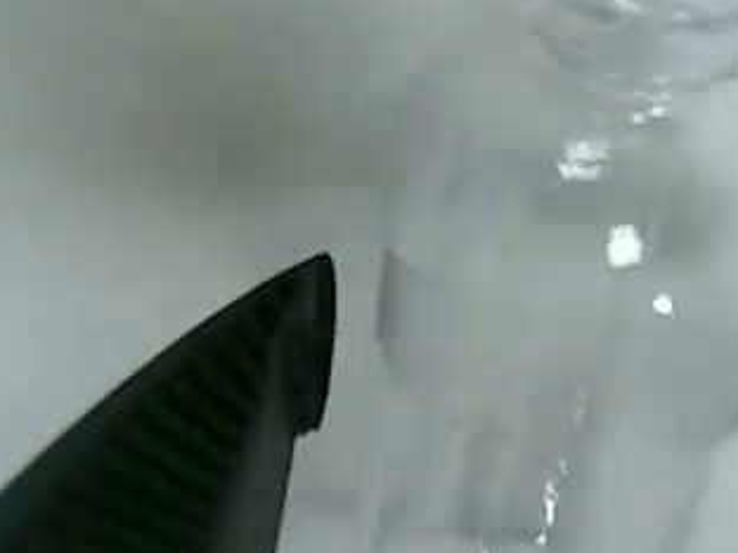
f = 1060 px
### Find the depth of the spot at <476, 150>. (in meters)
In this image, the depth of the spot at <476, 150> is roughly 0.132 m.

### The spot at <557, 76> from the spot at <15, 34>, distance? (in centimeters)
The spot at <15, 34> lies at a distance from the spot at <557, 76> of about 6.7 cm.

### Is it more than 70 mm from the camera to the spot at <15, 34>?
Yes.

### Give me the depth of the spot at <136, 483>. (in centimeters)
Along the camera's viewing axis, the spot at <136, 483> is 10.0 cm out.

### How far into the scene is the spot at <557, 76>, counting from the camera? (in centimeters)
Looking through the camera, the spot at <557, 76> is about 12.7 cm away.

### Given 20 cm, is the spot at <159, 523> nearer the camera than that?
Yes.

